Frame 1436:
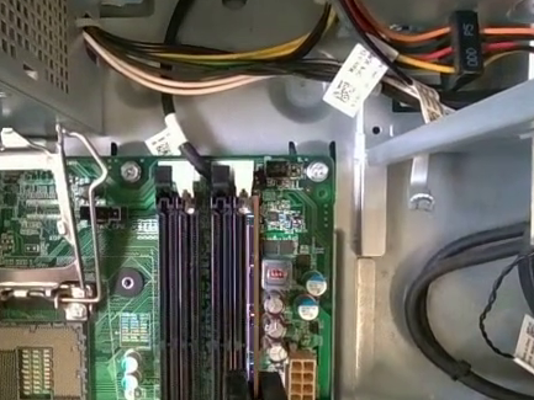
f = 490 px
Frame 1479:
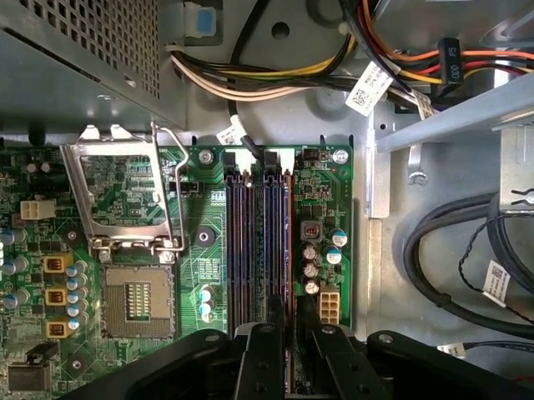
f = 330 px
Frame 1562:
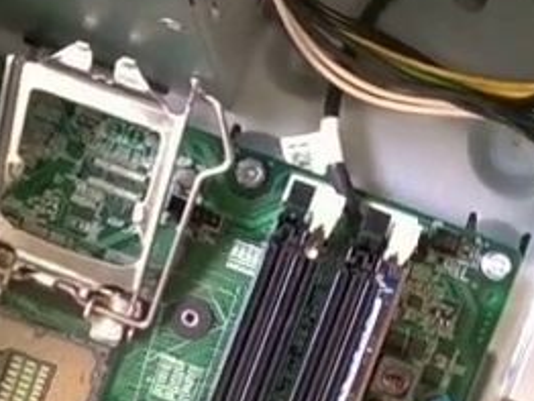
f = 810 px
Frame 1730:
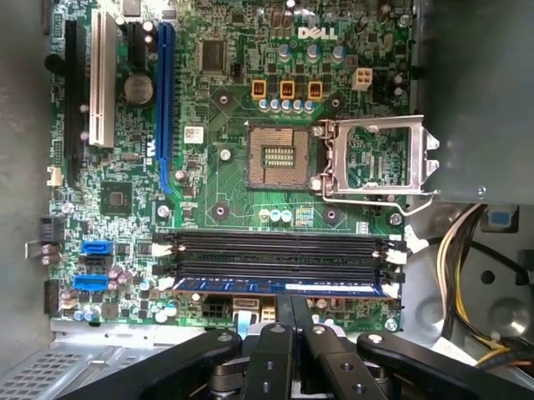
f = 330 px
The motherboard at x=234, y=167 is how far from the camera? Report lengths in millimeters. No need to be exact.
222
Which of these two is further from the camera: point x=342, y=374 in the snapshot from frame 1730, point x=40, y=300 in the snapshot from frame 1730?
point x=40, y=300 in the snapshot from frame 1730
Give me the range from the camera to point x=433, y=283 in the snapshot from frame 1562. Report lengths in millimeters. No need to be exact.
222
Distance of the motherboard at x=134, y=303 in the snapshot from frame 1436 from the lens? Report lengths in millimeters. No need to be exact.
185
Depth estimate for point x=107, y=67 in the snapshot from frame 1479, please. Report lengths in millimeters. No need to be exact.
101
